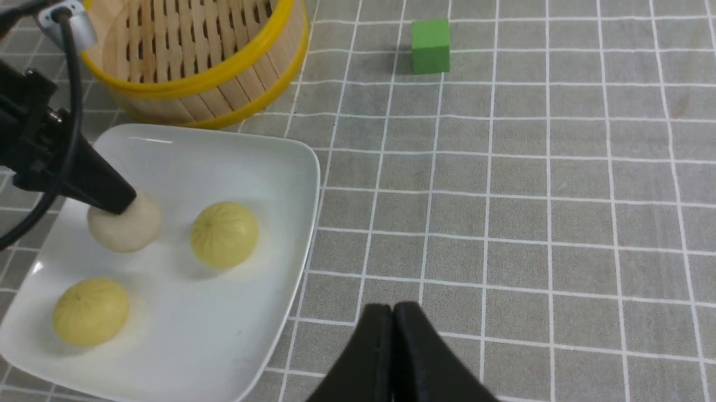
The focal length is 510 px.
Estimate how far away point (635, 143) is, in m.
0.43
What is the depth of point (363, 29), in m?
0.54
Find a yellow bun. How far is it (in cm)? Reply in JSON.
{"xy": [225, 229], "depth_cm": 40.5}
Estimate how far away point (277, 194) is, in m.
0.46
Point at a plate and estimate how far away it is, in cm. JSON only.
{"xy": [190, 350], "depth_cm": 40.4}
